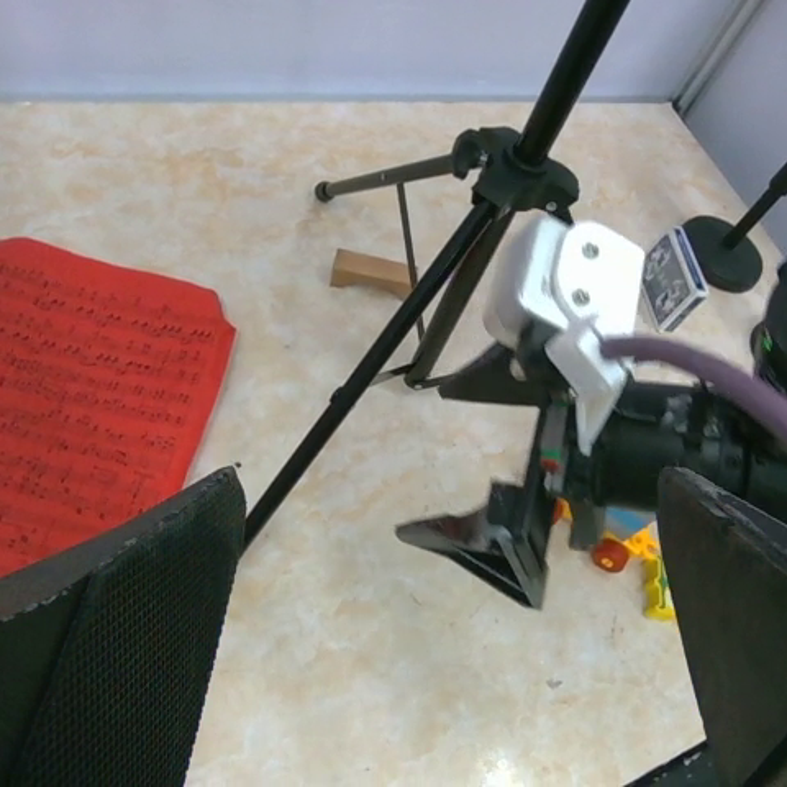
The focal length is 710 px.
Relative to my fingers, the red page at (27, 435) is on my left.
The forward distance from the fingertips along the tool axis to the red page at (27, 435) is 20.7 centimeters.
